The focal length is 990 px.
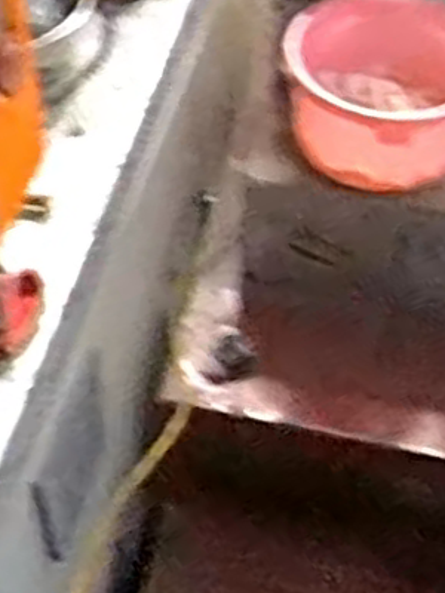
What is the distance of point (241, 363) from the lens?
1148 millimetres

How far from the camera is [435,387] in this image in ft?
3.948

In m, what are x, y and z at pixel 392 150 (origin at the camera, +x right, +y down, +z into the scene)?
(0.178, -0.154, 1.048)

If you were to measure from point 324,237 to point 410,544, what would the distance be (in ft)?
1.161

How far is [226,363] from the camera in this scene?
45.33 inches

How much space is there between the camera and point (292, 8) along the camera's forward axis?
3.742 ft

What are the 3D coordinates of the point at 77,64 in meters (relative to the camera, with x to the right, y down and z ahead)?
(-0.147, -0.236, 0.984)

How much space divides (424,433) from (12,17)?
73.8cm

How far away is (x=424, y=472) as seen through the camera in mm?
1132

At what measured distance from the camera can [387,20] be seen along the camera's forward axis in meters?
1.136

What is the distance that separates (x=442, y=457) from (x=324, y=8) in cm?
52.1

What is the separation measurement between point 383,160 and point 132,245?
1.042ft

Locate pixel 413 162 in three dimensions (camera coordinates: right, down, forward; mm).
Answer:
(199, -142, 1050)

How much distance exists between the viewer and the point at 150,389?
3.984 ft

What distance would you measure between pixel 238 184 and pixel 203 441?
309mm

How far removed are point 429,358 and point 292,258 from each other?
19.3 centimetres

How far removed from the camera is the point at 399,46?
3.841 ft

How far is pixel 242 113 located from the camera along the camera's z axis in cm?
156.7
